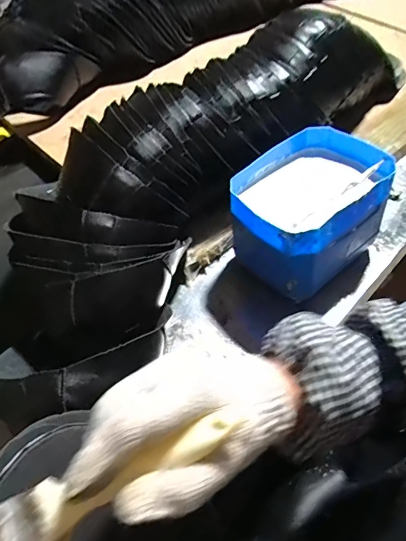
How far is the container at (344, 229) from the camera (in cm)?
53.7
